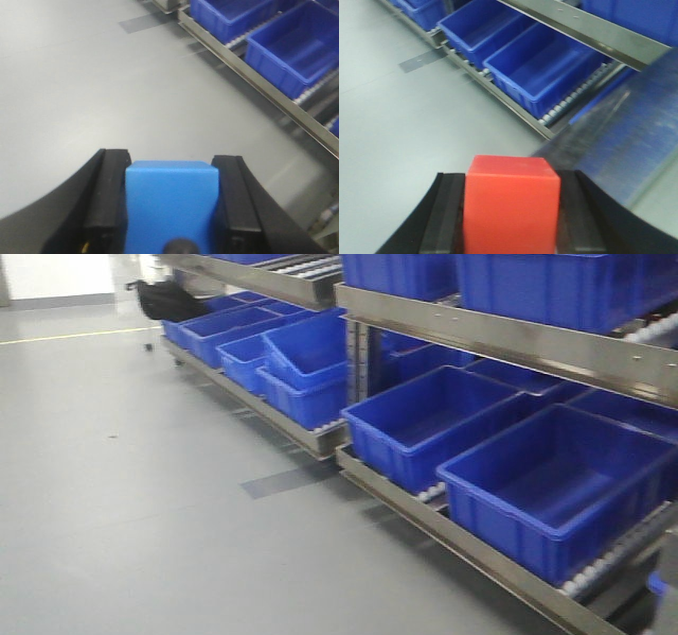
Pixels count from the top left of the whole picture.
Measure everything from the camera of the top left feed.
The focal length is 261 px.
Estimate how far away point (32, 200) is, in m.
1.036
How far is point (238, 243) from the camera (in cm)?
8.4
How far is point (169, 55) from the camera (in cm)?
163.8
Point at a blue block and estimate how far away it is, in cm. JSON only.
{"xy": [172, 206], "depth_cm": 10.5}
